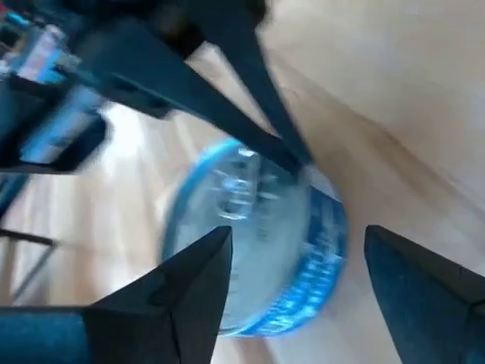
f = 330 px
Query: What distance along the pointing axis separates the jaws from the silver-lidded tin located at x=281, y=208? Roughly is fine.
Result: 2 cm
